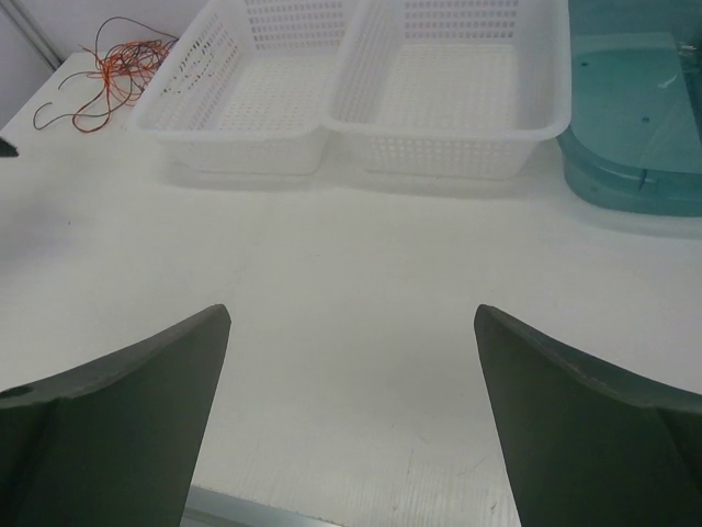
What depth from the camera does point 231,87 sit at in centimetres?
70.5

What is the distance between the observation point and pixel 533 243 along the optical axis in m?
0.465

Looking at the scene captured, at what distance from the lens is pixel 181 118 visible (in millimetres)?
611

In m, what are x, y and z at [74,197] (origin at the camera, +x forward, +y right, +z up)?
(0.639, -0.420, 0.109)

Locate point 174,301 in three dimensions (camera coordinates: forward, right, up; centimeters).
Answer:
(50.3, -20.9, -3.8)

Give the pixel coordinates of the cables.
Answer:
(115, 66)

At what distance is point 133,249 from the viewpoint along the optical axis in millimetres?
559

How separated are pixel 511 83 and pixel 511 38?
99mm

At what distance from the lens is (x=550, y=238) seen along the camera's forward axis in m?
0.465

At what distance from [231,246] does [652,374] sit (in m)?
0.460

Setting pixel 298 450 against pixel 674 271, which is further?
pixel 674 271

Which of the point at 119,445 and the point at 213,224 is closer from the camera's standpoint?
the point at 119,445

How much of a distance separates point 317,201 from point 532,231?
0.261 metres

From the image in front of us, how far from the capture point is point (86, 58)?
2.860 ft

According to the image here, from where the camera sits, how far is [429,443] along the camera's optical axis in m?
0.375

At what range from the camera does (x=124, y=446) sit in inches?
3.29

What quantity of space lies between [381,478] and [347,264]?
0.741 ft
